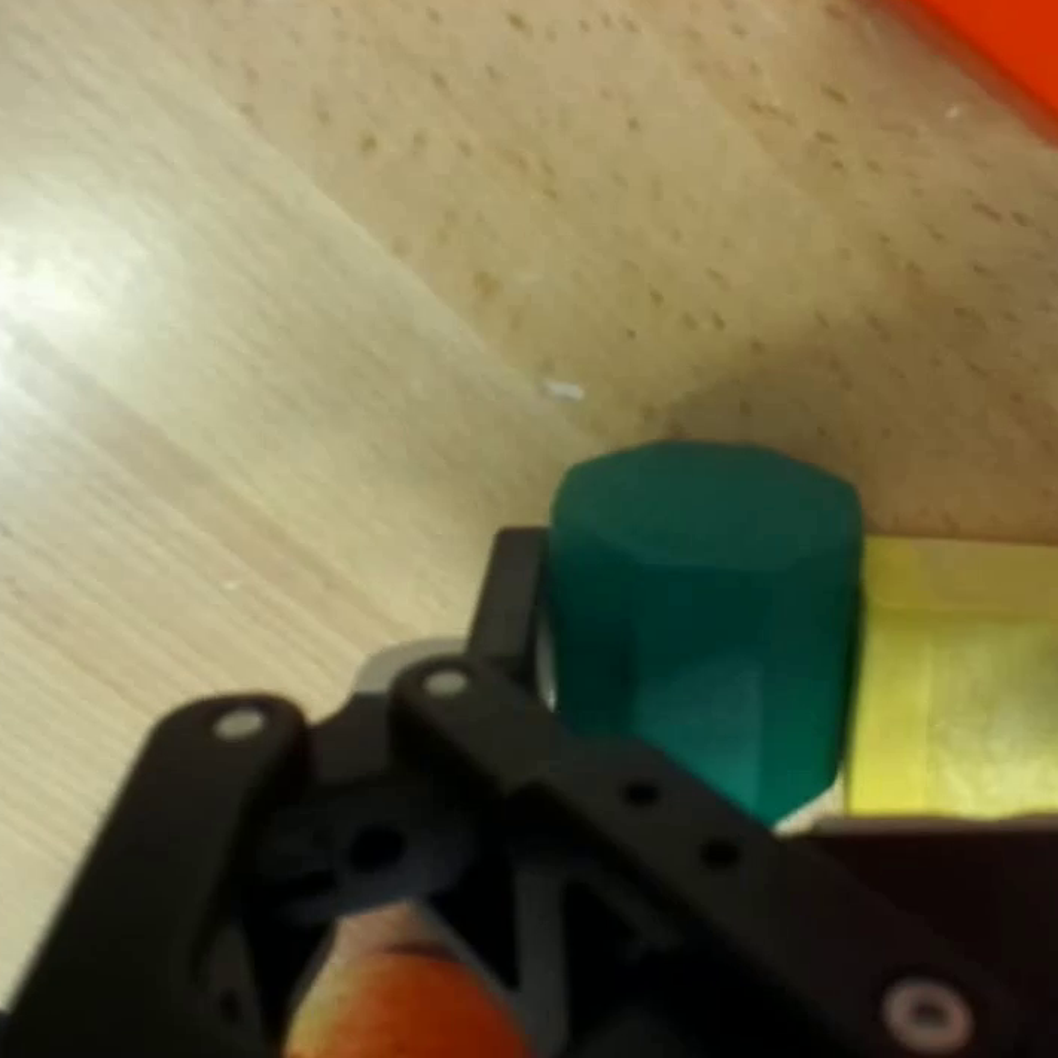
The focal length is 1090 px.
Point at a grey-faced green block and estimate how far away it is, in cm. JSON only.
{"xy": [704, 531], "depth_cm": 13.3}
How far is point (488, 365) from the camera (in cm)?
16.2
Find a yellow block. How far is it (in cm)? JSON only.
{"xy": [1034, 646], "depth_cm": 13.1}
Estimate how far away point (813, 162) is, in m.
0.147
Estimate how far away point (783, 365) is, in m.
0.157
